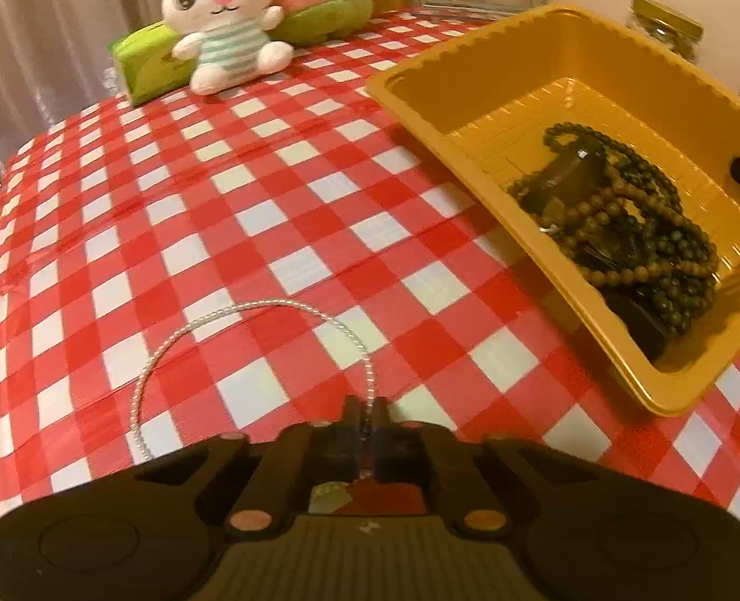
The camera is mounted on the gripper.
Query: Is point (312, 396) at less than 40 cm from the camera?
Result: yep
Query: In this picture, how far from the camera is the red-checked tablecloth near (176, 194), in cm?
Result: Approximately 26.4 cm.
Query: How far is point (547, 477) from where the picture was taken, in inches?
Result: Its depth is about 2.9 in.
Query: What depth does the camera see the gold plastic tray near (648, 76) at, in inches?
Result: Depth: 8.4 in.
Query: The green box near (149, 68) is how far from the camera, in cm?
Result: I'd say 34.6 cm.
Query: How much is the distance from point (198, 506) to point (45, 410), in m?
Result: Just about 0.181 m.
